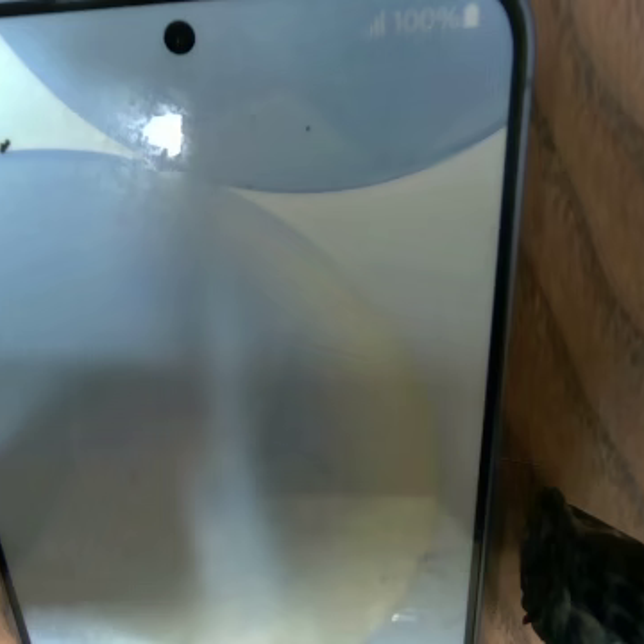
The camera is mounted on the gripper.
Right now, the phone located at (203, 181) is 5.7 cm from the gripper tips.
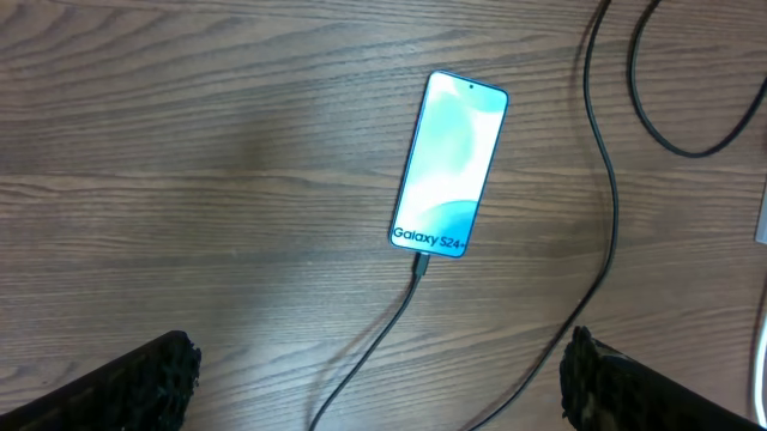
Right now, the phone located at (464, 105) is 28.5 cm from the gripper tips.
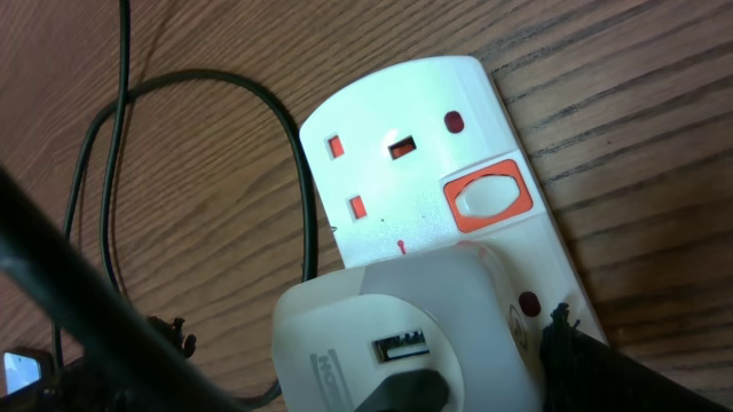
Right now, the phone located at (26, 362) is 35.5 cm from the gripper tips.
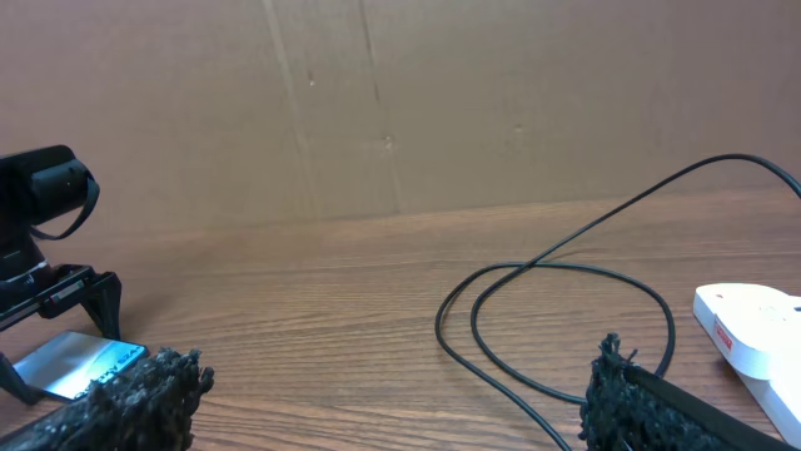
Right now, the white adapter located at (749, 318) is 29.6 cm from the gripper tips.
